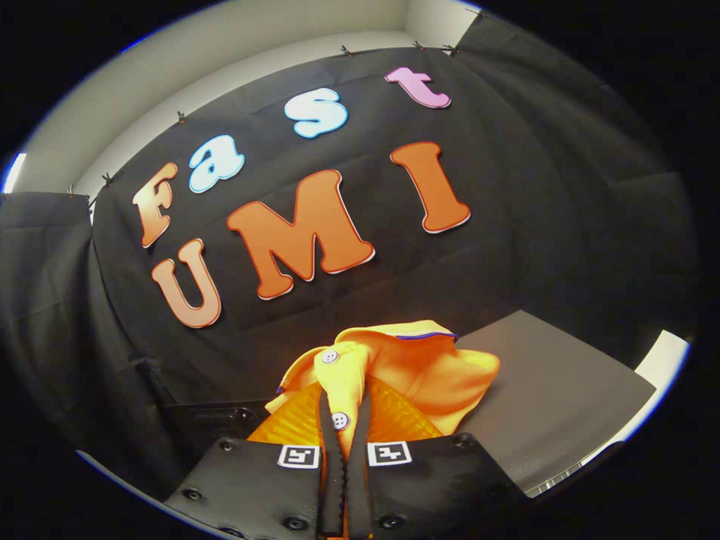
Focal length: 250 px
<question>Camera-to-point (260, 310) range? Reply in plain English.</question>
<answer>I'd say 739 millimeters.</answer>
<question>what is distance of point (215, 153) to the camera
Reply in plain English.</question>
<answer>The camera is 703 millimeters from point (215, 153).</answer>
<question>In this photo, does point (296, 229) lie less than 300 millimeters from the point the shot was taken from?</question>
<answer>No.</answer>
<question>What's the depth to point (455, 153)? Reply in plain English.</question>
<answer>660 millimeters or so.</answer>
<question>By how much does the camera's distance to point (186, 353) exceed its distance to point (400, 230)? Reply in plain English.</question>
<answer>About 106 millimeters further away.</answer>
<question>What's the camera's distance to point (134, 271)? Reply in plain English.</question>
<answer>The depth is 728 millimeters.</answer>
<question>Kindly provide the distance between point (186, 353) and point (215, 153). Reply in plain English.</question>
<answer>Around 945 millimeters.</answer>
